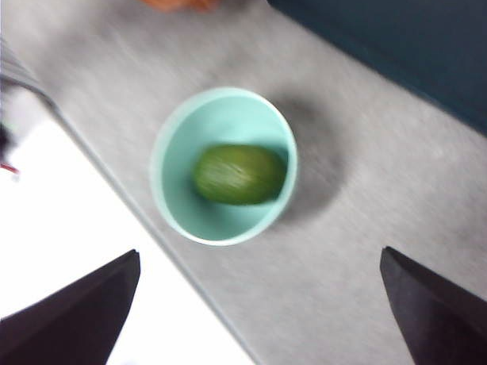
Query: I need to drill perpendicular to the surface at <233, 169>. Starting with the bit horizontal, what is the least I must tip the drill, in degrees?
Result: 89
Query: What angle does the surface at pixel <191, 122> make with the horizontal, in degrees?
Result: 77
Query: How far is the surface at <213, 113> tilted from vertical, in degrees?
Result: 16
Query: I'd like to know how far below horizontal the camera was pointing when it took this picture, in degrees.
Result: 63
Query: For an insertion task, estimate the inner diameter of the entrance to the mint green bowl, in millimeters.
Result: 109
